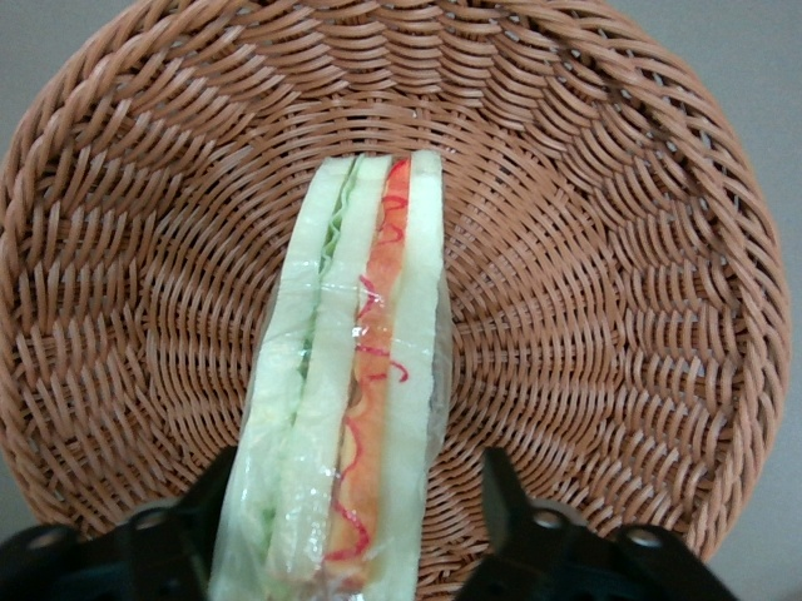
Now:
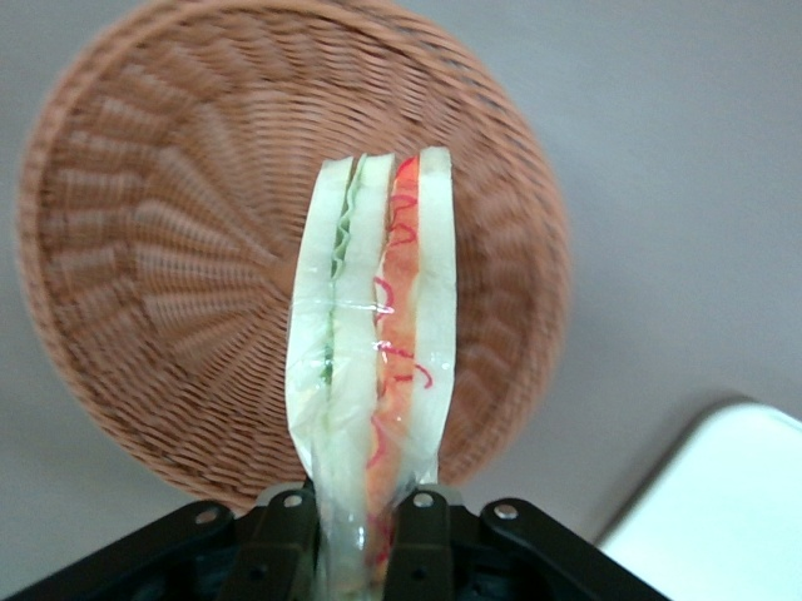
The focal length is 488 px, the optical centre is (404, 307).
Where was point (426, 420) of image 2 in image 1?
moved
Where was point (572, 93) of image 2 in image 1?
[771, 200]
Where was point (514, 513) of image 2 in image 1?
on the gripper
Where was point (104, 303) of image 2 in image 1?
[89, 340]
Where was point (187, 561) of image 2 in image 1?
on the gripper
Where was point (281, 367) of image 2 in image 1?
hidden
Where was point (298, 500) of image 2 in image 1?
on the gripper
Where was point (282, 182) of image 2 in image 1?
hidden
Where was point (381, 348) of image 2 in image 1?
moved
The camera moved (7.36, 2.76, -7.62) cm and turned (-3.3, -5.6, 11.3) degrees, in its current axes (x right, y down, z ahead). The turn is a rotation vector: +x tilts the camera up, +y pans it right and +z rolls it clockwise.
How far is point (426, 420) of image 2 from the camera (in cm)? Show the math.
In image 1: it moved, so can't triangulate
Depth by eye ≈ 12.8 cm
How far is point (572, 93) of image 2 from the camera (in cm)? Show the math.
In image 1: (771, 200)
Lens distortion: small
Without the rotation = (771, 200) rotated by (3.3, 5.6, -11.3) degrees = (825, 77)
Parallax in x = 825 - 572 = 253 px
Pixels from centre = 825 - 404 = 421 px
Depth = (focal length * move right - pixels from centre * move ahead) / parallax = (488 * 7.36 - 421 * (-7.62)) / 253 = (3591.68 - (-3208.02)) / 253 = 6799.7 / 253 = 26.9 cm
